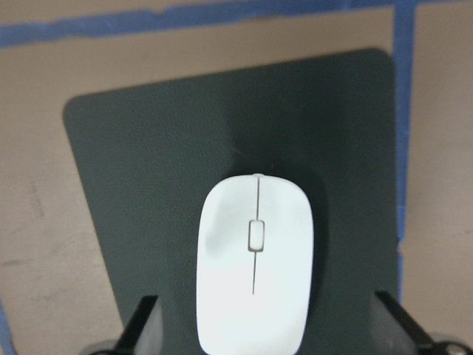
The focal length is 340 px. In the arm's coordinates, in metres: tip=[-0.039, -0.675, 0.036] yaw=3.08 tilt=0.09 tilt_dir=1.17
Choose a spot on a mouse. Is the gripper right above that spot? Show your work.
Mouse: at (255, 244)
Spot straight below the gripper: (262, 288)
Error right in the picture ≈ -0.003 m
Error up in the picture ≈ 0.024 m
Picture right, in the arm's axes = (cos(yaw), sin(yaw)) = (cos(3.08), sin(3.08)) = (-0.998, 0.062)
Picture up, in the arm's axes = (-sin(yaw), cos(yaw)) = (-0.062, -0.998)
Move = error right × picture right + error up × picture up = -0.003 × (-0.998, 0.062) + 0.024 × (-0.062, -0.998) = (0.002, -0.024) m
Goal = tip + move = (-0.039, -0.675) + (0.002, -0.024) = (-0.037, -0.699) m
Distance to move = √(0.002² + (-0.024)²) = 0.024 m
Lined up (within 0.02 m)? 0.024 ≥ 0.02, so no
